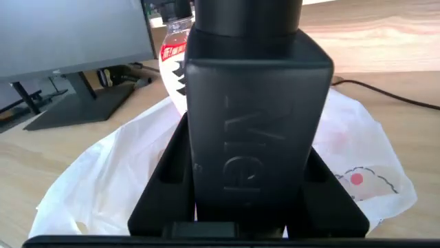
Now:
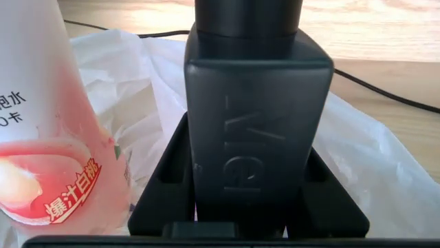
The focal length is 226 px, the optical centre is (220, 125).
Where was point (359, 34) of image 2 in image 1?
[381, 54]
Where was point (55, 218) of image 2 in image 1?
hidden
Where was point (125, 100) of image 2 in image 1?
hidden
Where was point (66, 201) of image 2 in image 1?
hidden
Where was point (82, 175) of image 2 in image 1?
hidden
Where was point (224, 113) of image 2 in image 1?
on the gripper
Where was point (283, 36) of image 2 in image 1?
on the gripper
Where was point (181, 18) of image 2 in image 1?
hidden
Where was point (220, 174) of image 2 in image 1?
on the gripper
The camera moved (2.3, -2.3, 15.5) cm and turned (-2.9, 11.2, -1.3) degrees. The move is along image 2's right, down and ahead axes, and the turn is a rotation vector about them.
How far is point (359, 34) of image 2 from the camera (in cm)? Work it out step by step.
Match in image 1: (381, 54)
Lens distortion: small
Corrected for the turn = (381, 54) rotated by (2.9, -11.2, 1.3) degrees = (325, 53)
Disparity in x = 325 - 359 = -34 px
Pixels from centre = 325 - 220 = 105 px
Depth = (focal length · move right - pixels from centre · move ahead) / disparity = (226 · 2.3 - 105 · 15.5) / (-34) = (519.8 - 1627.5) / (-34) = -1107.7 / (-34) = 32.6 cm
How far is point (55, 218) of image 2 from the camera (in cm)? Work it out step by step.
Match in image 1: hidden, so can't triangulate
Depth ≈ 11.6 cm
